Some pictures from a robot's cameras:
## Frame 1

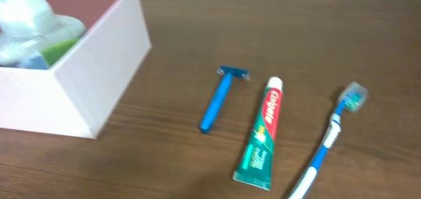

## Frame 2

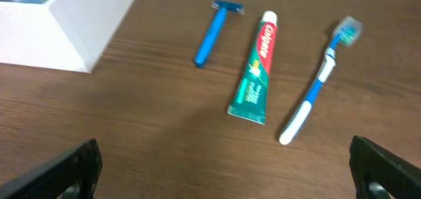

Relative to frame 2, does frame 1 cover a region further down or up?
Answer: Up.
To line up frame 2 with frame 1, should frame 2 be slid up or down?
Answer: Down.
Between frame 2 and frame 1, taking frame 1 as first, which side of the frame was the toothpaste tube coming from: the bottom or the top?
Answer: The bottom.
